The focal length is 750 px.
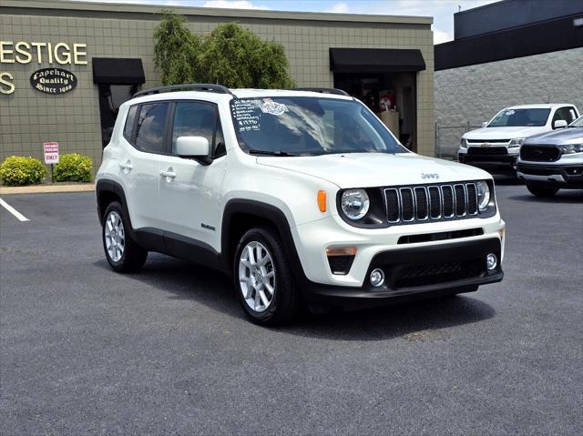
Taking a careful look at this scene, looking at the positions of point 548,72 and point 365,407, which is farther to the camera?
point 548,72

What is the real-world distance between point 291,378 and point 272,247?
1250mm

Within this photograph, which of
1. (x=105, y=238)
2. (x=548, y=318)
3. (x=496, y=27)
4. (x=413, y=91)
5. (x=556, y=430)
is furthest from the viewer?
(x=496, y=27)

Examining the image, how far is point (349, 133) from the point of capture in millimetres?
6711

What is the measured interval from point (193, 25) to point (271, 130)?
1927 centimetres

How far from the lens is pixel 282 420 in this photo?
3.96 metres

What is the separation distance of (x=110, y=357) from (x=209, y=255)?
5.14ft

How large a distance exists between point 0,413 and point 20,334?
5.27 ft

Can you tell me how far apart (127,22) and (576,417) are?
21965 mm

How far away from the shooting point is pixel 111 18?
77.0ft

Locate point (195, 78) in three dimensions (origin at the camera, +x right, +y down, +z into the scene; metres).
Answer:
(-2.92, -4.24, 22.86)

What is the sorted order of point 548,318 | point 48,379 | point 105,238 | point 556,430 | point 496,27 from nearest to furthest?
1. point 556,430
2. point 48,379
3. point 548,318
4. point 105,238
5. point 496,27

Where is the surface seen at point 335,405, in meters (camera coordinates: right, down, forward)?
(0.24, 1.04, 4.16)

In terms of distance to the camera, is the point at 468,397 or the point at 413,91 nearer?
the point at 468,397

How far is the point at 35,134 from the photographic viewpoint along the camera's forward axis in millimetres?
22797

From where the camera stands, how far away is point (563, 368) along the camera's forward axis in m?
4.75

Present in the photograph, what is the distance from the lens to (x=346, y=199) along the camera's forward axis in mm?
5281

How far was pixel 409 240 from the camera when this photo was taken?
536 centimetres

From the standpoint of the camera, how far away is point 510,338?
5414 millimetres

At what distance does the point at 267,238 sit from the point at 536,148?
406 inches

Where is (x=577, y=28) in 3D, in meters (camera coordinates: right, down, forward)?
(10.42, -6.91, 27.41)

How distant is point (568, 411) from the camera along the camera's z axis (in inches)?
160

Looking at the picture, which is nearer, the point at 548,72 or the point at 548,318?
the point at 548,318
